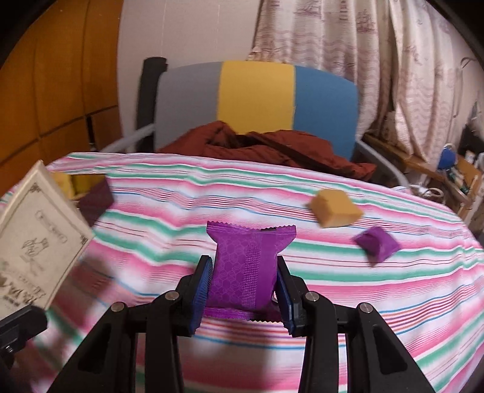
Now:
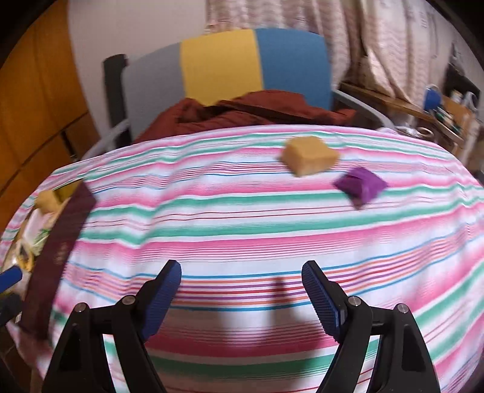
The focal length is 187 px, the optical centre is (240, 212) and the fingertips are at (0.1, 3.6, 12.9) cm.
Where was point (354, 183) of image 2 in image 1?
[373, 242]
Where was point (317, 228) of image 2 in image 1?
[335, 280]
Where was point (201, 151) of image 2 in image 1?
[232, 181]
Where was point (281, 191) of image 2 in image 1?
[306, 239]
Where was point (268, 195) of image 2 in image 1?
[294, 241]
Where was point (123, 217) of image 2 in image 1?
[143, 229]
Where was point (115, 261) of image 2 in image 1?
[129, 273]
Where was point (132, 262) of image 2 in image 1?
[149, 279]
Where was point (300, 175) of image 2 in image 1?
[324, 226]
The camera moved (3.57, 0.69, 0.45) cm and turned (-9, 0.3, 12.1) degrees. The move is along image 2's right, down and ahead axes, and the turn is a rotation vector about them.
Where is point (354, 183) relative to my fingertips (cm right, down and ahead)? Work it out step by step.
In image 1: (373, 242)
Lens distortion: too large to triangulate
Estimated depth ≈ 19.9 cm
Right of the camera ≈ 14.2 cm
Down from the camera ≈ -3.5 cm
From the fingertips = (right, down, depth) - fingertips = (14.2, -3.5, 19.9) - (0.1, 3.6, 12.9) = (14.1, -7.1, 7.0) cm
Between the fingers? no
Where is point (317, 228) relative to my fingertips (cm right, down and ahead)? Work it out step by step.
In image 1: (335, 280)
Lens distortion: too large to triangulate
Estimated depth ≈ 18.4 cm
Right of the camera ≈ 8.0 cm
Down from the camera ≈ 1.7 cm
From the fingertips = (right, down, depth) - fingertips = (8.0, 1.7, 18.4) - (0.1, 3.6, 12.9) = (7.9, -1.9, 5.5) cm
Between the fingers? no
